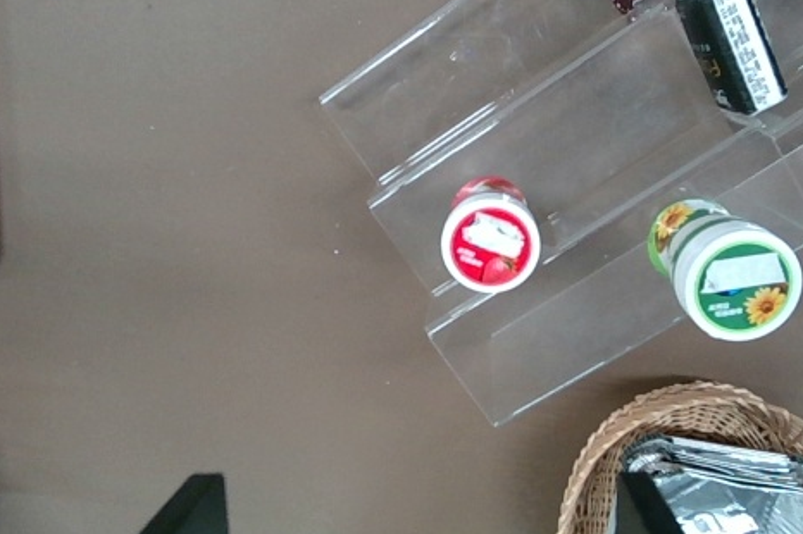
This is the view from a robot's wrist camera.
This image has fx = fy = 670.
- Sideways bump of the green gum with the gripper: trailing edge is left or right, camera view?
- Left
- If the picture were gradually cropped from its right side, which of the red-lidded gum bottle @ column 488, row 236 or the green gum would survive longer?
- The red-lidded gum bottle
